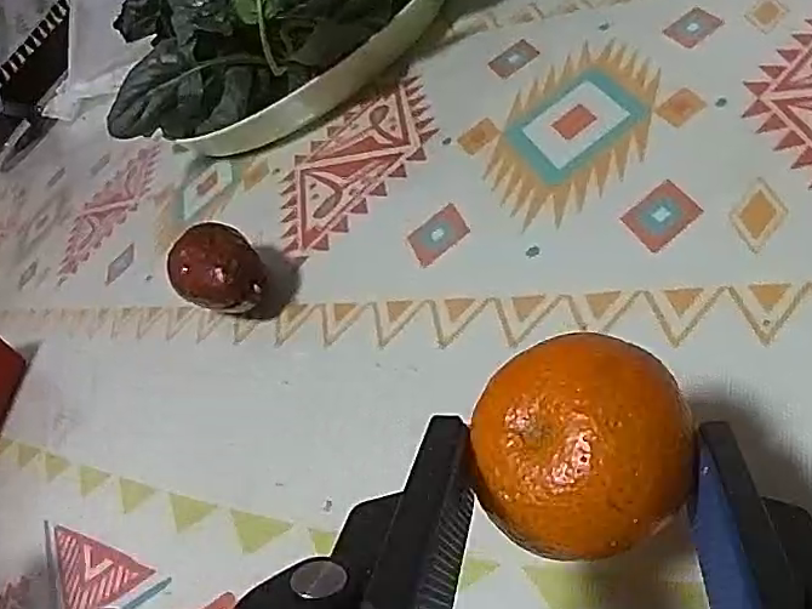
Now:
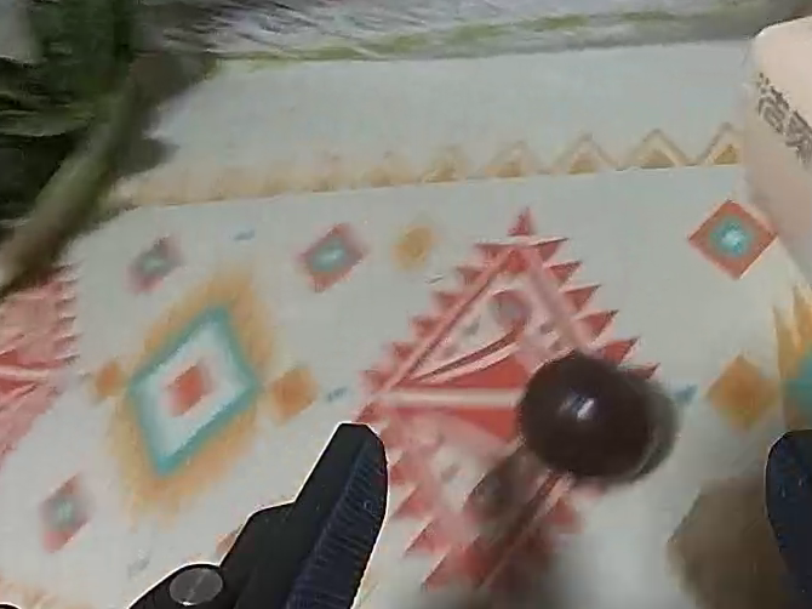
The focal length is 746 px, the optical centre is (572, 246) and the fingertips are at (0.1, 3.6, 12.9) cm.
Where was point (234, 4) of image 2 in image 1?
out of view
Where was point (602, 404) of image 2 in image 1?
out of view
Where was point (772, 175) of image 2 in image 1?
out of view
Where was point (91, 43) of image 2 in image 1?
out of view
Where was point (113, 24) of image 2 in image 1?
out of view
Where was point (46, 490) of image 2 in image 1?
[414, 223]
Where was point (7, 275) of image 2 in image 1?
[342, 95]
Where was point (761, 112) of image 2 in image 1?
out of view
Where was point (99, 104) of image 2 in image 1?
out of view
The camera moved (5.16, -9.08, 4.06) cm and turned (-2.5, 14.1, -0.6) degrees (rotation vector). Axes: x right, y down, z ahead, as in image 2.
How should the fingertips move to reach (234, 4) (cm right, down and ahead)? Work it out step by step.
Match in image 1: out of view, so can't triangulate
Depth ≈ 27.2 cm
Right of the camera ≈ -13.8 cm
Down from the camera ≈ -9.9 cm
Offset = (right, down, depth) - fingertips = (-13.8, -9.9, 27.2) - (0.1, 3.6, 12.9) = (-13.9, -13.5, 14.3) cm
If I closed now, would that point be between the fingertips? no
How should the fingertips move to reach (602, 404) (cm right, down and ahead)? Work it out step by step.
Match in image 1: out of view, so can't triangulate
Depth ≈ 14.2 cm
Right of the camera = (x - centre x) * depth / focal length = (602 - 572) * 14.2 / 746 = 0.6 cm
Down from the camera = (y - centre y) * depth / focal length = (404 - 246) * 14.2 / 746 = 3.0 cm
Offset = (right, down, depth) - fingertips = (0.6, 3.0, 14.2) - (0.1, 3.6, 12.9) = (0.5, -0.6, 1.3) cm
If I closed now, would that point be between the fingertips? maybe
